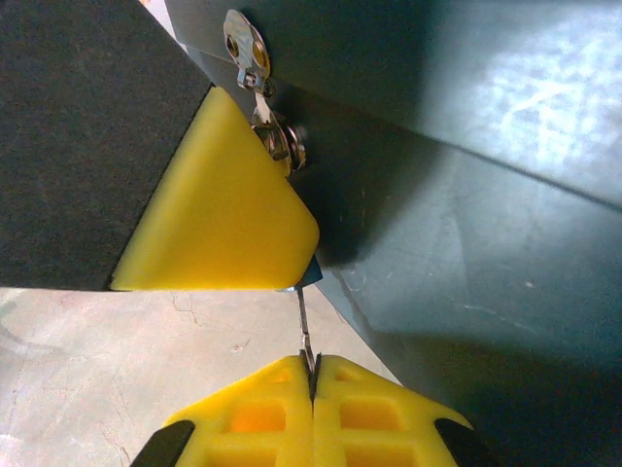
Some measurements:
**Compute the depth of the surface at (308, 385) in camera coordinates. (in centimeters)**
I'd estimate 7.5cm.

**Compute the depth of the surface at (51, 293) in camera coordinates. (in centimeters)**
I'd estimate 32.2cm.

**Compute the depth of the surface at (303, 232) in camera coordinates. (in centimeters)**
I'd estimate 7.8cm.

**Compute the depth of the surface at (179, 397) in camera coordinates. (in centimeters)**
I'd estimate 18.1cm.

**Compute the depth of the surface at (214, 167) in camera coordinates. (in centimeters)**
I'd estimate 5.7cm.

